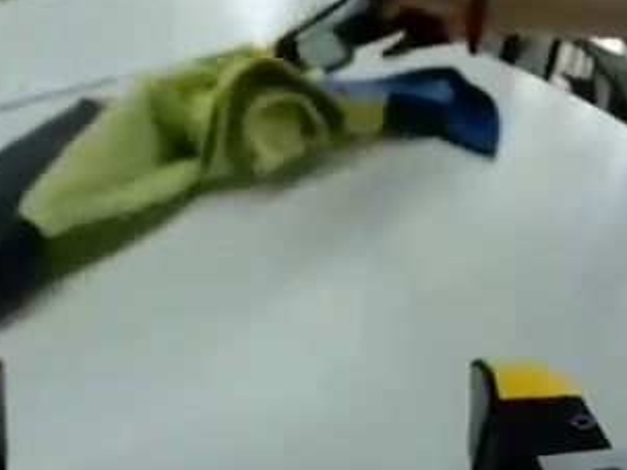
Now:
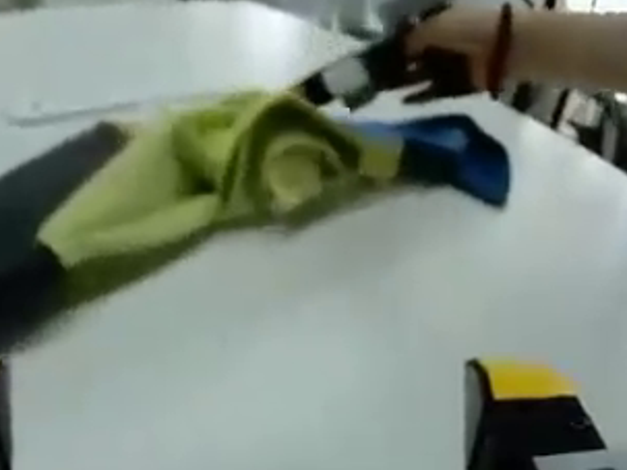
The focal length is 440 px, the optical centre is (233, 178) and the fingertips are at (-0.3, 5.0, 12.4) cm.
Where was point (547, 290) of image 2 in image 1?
[542, 242]
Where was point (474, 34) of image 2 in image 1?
out of view
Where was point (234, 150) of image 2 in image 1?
[214, 112]
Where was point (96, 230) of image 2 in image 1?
[77, 199]
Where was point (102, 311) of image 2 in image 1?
[88, 281]
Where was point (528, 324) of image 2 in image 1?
[524, 278]
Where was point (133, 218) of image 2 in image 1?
[114, 185]
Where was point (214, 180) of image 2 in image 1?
[197, 142]
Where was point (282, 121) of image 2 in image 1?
[262, 81]
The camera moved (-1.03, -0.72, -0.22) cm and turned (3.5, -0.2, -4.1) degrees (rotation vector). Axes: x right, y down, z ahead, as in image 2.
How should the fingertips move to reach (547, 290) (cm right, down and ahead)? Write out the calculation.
In image 1: (542, 242)
Lens distortion: too large to triangulate
Estimated depth ≈ 25.1 cm
Right of the camera ≈ 22.7 cm
Down from the camera ≈ 8.1 cm
From the fingertips = (right, down, depth) − fingertips = (22.7, 8.1, 25.1) − (-0.3, 5.0, 12.4) = (23.0, 3.1, 12.7) cm
Would the fingertips close on that exact spot? no
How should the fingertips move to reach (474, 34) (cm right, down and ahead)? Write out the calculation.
In image 1: out of view, so can't triangulate
Estimated depth ≈ 26.1 cm
Right of the camera ≈ 16.8 cm
Down from the camera ≈ -10.0 cm
From the fingertips = (right, down, depth) − fingertips = (16.8, -10.0, 26.1) − (-0.3, 5.0, 12.4) = (17.1, -15.0, 13.7) cm
Would the fingertips close on that exact spot? no
